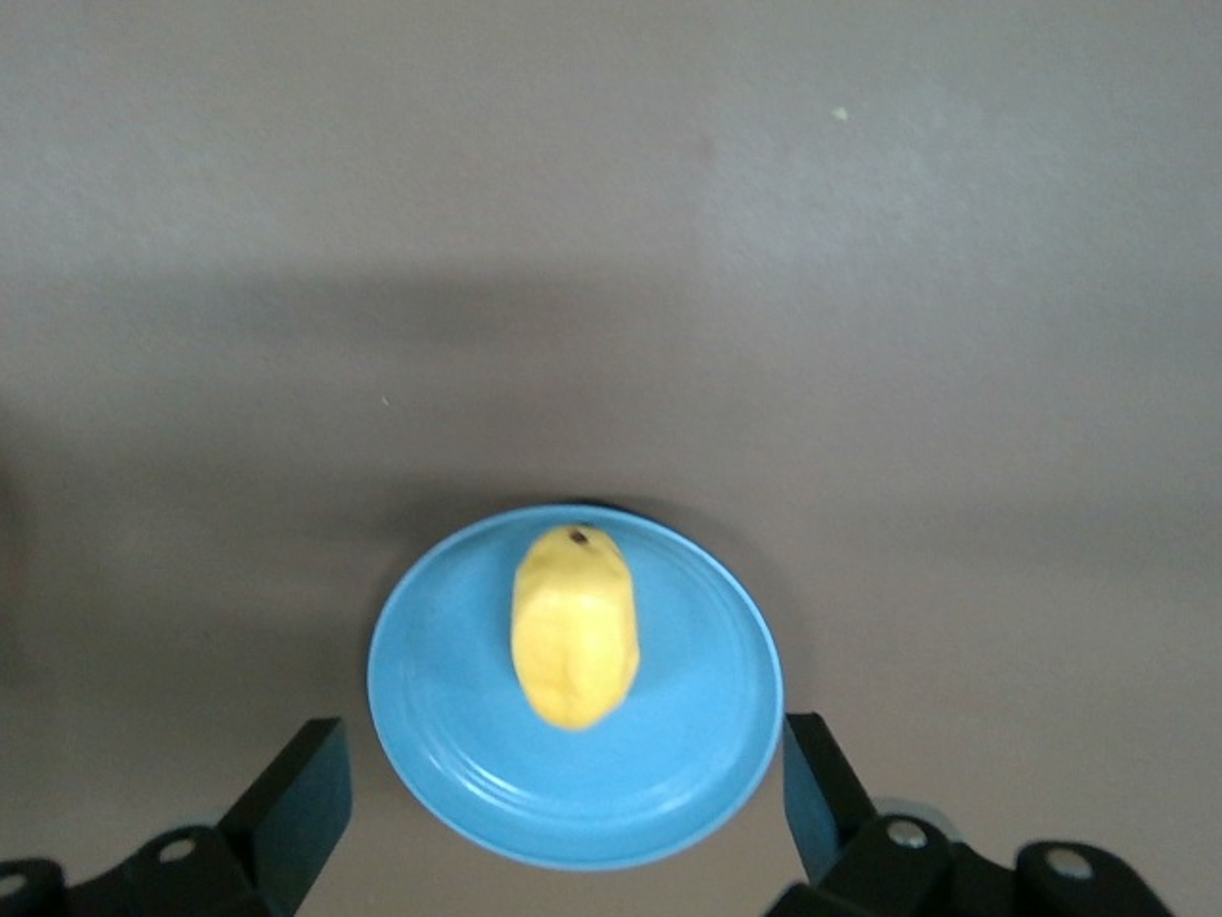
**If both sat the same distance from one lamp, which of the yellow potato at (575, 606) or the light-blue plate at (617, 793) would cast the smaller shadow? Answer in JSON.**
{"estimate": "the yellow potato"}

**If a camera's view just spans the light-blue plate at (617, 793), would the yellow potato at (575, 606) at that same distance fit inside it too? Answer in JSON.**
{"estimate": "yes"}

